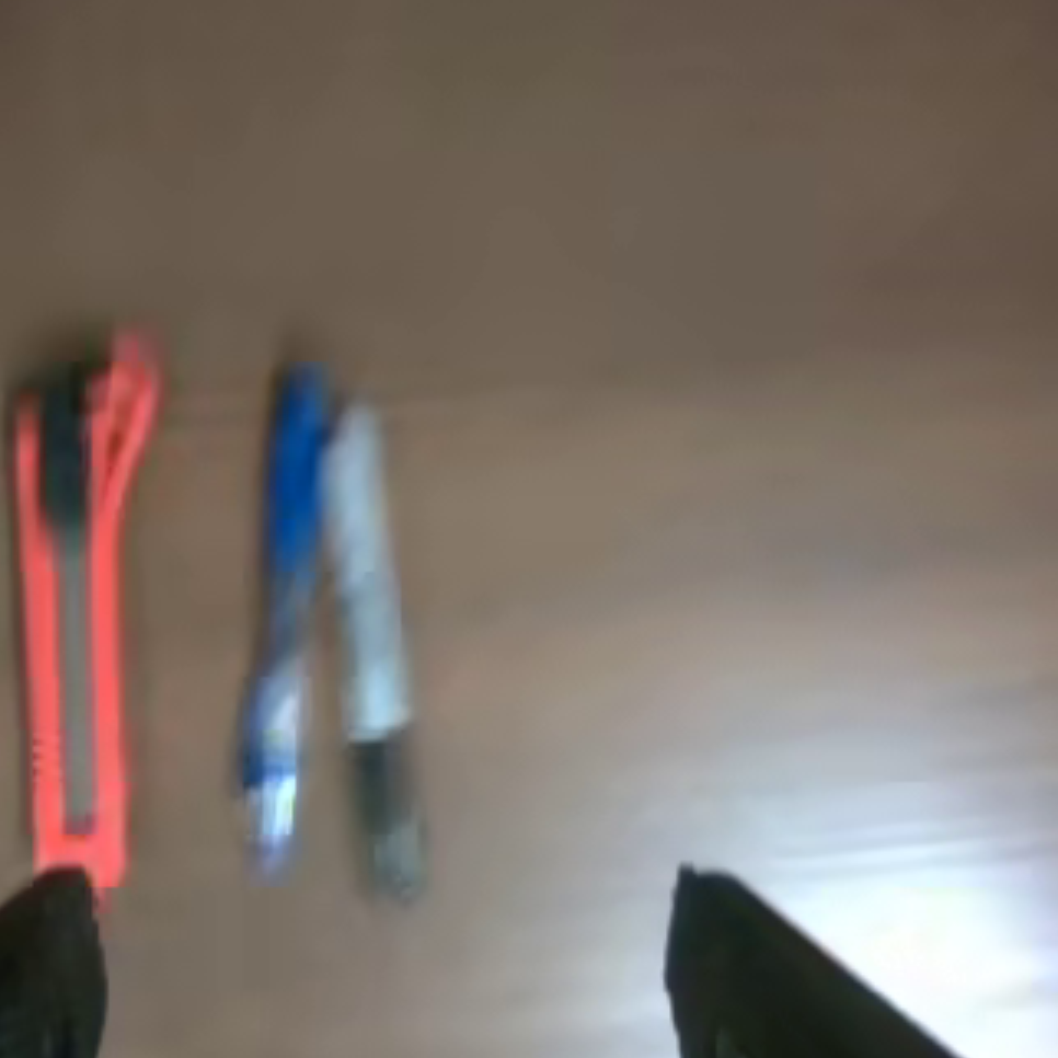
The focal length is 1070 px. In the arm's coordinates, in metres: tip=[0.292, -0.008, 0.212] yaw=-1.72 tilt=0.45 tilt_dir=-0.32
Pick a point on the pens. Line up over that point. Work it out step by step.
Pens: pixel (369, 616)
Where the gripper would land: (333, 660)
Offset right in the image ≈ 0.011 m
Offset up in the image ≈ 0.014 m
Image right, in the arm's axes = (cos(yaw), sin(yaw)) = (cos(-1.72), sin(-1.72)) = (-0.149, -0.989)
Image up, in the arm's axes = (-sin(yaw), cos(yaw)) = (0.989, -0.149)
Move = offset right × image right + offset up × image up = 0.011 × (-0.149, -0.989) + 0.014 × (0.989, -0.149) = (0.012, -0.013) m
Target = tip + move = (0.292, -0.008) + (0.012, -0.013) = (0.304, -0.021) m
Length of the move = √(0.012² + (-0.013)²) = 0.018 m
Lined up before moving (within 0.02 m)? 0.018 < 0.02, so yes
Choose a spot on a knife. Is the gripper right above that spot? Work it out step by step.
Knife: pixel (73, 652)
Where the gripper would land: (333, 660)
Offset right in the image ≈ -0.074 m
Offset up in the image ≈ 0.002 m
Image right, in the arm's axes = (cos(yaw), sin(yaw)) = (cos(-1.72), sin(-1.72)) = (-0.149, -0.989)
Image up, in the arm's axes = (-sin(yaw), cos(yaw)) = (0.989, -0.149)
Move = offset right × image right + offset up × image up = -0.074 × (-0.149, -0.989) + 0.002 × (0.989, -0.149) = (0.013, 0.073) m
Target = tip + move = (0.292, -0.008) + (0.013, 0.073) = (0.305, 0.065) m
Length of the move = √(0.013² + 0.073²) = 0.074 m
Lined up (within 0.02 m)? 0.074 ≥ 0.02, so no
